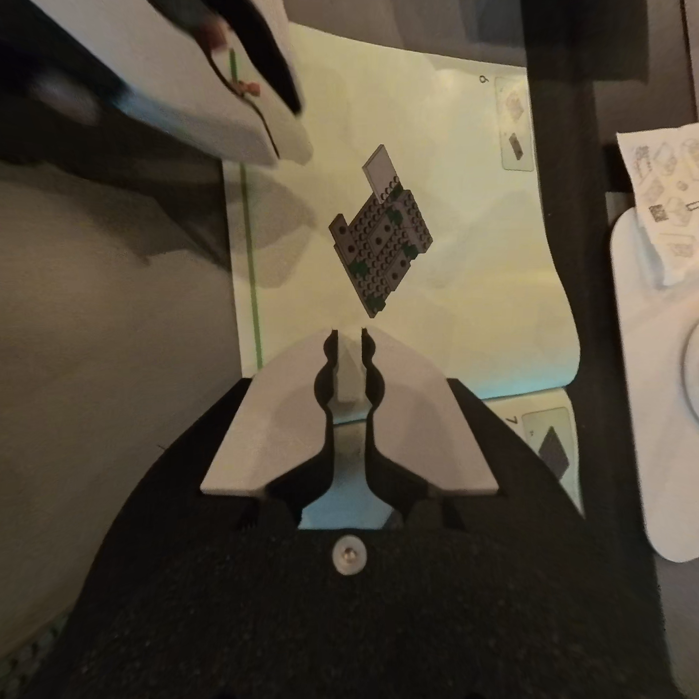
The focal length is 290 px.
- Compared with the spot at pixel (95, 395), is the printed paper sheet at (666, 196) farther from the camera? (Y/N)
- Y
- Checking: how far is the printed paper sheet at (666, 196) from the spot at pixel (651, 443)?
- 0.157 meters
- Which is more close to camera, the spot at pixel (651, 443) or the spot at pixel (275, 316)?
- the spot at pixel (275, 316)
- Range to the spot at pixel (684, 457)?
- 0.188 meters
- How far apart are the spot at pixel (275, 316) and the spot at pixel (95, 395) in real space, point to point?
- 0.083 meters
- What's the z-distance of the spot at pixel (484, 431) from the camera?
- 0.076 meters
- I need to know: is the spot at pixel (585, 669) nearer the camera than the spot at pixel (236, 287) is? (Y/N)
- Y
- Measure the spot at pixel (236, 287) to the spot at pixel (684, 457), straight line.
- 0.289 meters
